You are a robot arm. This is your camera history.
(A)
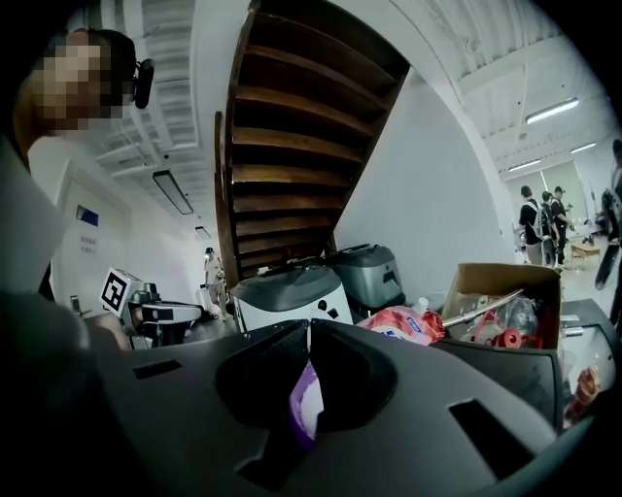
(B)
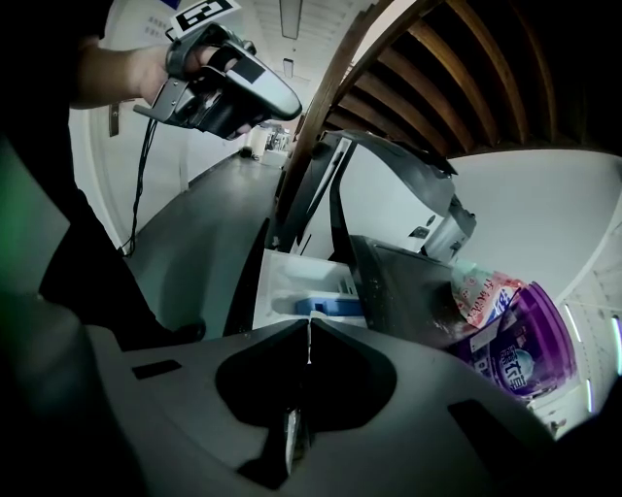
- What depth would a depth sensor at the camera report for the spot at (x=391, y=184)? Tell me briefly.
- Depth: 0.39 meters.
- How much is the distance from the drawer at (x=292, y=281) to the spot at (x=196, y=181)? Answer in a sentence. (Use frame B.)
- I get 2.30 meters.
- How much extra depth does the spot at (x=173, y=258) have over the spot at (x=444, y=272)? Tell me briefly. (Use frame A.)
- Just about 1.49 meters.
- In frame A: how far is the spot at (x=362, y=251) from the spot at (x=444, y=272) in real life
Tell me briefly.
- About 0.70 meters, straight-line.
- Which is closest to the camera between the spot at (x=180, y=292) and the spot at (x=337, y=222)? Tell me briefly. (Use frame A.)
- Should be the spot at (x=337, y=222).
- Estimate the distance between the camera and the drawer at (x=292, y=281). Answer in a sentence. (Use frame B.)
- I'd estimate 0.25 meters.
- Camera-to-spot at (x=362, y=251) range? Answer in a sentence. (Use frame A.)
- It's about 1.06 meters away.
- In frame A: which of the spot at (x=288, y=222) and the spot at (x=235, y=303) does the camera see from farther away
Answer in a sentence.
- I'd go with the spot at (x=288, y=222).
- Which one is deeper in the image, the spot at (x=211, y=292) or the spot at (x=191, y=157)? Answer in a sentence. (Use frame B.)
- I think the spot at (x=191, y=157).
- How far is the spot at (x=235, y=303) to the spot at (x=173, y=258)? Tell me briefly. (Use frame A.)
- ~2.95 meters
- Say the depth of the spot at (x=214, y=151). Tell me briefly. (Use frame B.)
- Looks like 1.87 meters.
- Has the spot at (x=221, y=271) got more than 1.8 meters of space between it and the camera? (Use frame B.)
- Nope.
